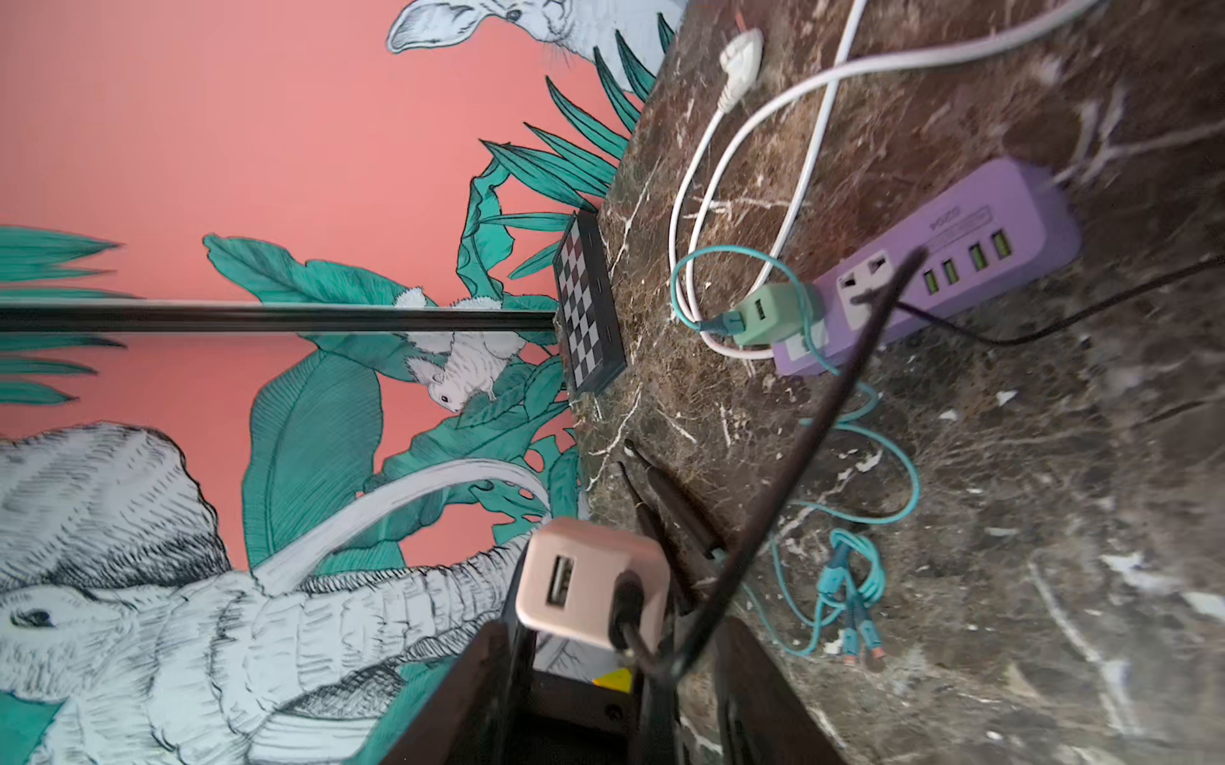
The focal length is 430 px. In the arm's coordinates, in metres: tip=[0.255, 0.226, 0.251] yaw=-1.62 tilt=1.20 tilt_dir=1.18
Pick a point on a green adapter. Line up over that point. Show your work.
Green adapter: pixel (772, 312)
Where the gripper would land: (1126, 489)
Error right in the image ≈ -0.131 m
Error up in the image ≈ 0.073 m
Image right, in the arm's axes = (cos(yaw), sin(yaw)) = (cos(-1.62), sin(-1.62)) = (-0.049, -0.999)
Image up, in the arm's axes = (-sin(yaw), cos(yaw)) = (0.999, -0.049)
Move = error right × image right + error up × image up = -0.131 × (-0.049, -0.999) + 0.073 × (0.999, -0.049) = (0.079, 0.127) m
New position = tip + move = (0.255, 0.226) + (0.079, 0.127) = (0.334, 0.353) m
Distance to move = √(0.079² + 0.127²) = 0.150 m
Lined up already (within 0.02 m)? 0.150 ≥ 0.02, so no
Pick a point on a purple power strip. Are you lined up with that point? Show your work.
Purple power strip: pixel (997, 229)
Where the gripper would land: (1126, 489)
Error right in the image ≈ -0.043 m
Error up in the image ≈ 0.107 m
Image right, in the arm's axes = (cos(yaw), sin(yaw)) = (cos(-1.62), sin(-1.62)) = (-0.049, -0.999)
Image up, in the arm's axes = (-sin(yaw), cos(yaw)) = (0.999, -0.049)
Move = error right × image right + error up × image up = -0.043 × (-0.049, -0.999) + 0.107 × (0.999, -0.049) = (0.109, 0.038) m
New position = tip + move = (0.255, 0.226) + (0.109, 0.038) = (0.364, 0.264) m
Distance to move = √(0.109² + 0.038²) = 0.115 m
Lined up (within 0.02 m)? 0.115 ≥ 0.02, so no
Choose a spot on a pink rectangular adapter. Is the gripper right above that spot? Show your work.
Pink rectangular adapter: pixel (580, 559)
Where the gripper would land: (1126, 489)
Error right in the image ≈ -0.025 m
Error up in the image ≈ 0.005 m (measured parallel to the ground, though from here the point appears below the landing spot)
Image right, in the arm's axes = (cos(yaw), sin(yaw)) = (cos(-1.62), sin(-1.62)) = (-0.049, -0.999)
Image up, in the arm's axes = (-sin(yaw), cos(yaw)) = (0.999, -0.049)
Move = error right × image right + error up × image up = -0.025 × (-0.049, -0.999) + 0.005 × (0.999, -0.049) = (0.006, 0.025) m
New position = tip + move = (0.255, 0.226) + (0.006, 0.025) = (0.261, 0.251) m
Distance to move = √(0.006² + 0.025²) = 0.026 m
Lined up (within 0.02 m)? 0.026 ≥ 0.02, so no
